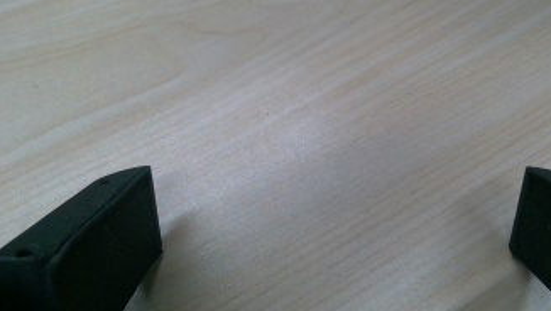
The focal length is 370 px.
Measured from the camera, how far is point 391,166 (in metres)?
0.109

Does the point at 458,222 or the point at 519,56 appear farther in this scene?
the point at 519,56

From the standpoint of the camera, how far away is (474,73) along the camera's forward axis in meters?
0.125

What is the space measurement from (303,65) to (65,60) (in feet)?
0.278

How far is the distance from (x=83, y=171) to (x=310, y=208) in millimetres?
69

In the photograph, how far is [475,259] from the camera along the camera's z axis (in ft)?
0.309

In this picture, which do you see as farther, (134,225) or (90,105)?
(90,105)

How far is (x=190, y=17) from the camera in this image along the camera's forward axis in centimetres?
14.4

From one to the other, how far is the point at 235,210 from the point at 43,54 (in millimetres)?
95

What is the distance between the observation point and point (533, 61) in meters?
0.126

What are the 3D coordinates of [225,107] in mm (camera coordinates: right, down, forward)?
(-16, -16, 123)

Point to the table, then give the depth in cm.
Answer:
(308,87), 12.5 cm

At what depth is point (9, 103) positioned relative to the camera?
12.8 cm

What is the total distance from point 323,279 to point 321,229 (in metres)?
0.014

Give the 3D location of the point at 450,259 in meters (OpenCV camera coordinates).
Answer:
(0.047, 0.028, 0.095)

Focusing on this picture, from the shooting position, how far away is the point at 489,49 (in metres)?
0.130

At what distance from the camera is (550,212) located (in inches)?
2.83
